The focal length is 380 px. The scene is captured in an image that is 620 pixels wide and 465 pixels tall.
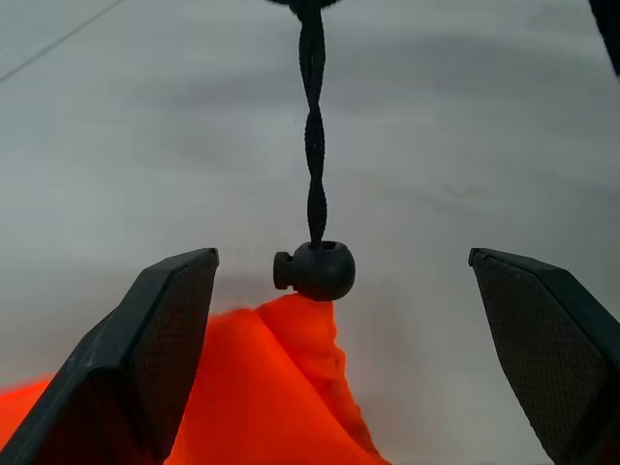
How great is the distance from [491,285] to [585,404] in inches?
1.39

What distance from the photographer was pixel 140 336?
61 millimetres

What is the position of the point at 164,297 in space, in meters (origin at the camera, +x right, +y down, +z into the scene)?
(-0.026, 0.012, 0.069)

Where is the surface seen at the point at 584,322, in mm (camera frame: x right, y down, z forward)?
(46, 15, 63)

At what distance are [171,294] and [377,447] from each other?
0.07 metres

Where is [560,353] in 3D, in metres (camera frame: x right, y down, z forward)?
(0.044, 0.021, 0.066)

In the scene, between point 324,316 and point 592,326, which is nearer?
point 592,326

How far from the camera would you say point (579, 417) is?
0.203ft

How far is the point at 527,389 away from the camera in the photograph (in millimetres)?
76

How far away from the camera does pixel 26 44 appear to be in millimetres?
273

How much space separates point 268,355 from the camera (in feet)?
0.34

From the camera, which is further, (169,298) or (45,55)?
(45,55)

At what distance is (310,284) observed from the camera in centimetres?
9.8

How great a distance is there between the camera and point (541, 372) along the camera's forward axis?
0.07 metres

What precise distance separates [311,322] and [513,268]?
0.172 ft

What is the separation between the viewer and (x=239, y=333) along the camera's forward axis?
105 millimetres

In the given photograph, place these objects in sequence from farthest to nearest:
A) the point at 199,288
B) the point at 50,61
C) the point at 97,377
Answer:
the point at 50,61 → the point at 199,288 → the point at 97,377

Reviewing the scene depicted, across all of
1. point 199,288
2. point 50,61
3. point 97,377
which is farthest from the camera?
point 50,61

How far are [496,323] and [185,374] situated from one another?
71 millimetres

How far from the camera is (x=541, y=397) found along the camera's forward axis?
0.234ft

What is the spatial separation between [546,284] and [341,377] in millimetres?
60

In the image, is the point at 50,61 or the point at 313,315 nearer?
the point at 313,315
